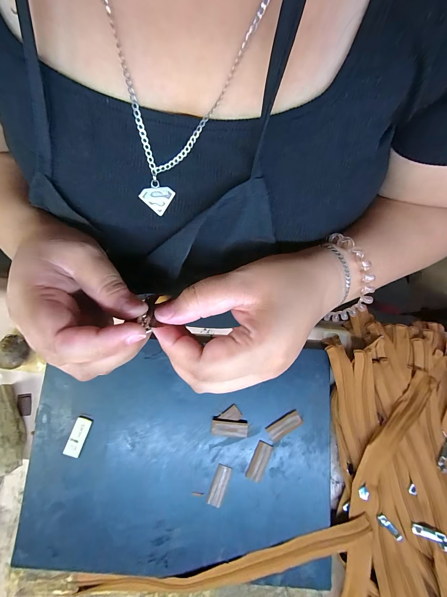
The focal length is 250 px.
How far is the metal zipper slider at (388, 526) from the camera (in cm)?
32.3
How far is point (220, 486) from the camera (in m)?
0.324
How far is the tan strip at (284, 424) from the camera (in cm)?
34.0
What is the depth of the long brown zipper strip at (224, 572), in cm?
31.9
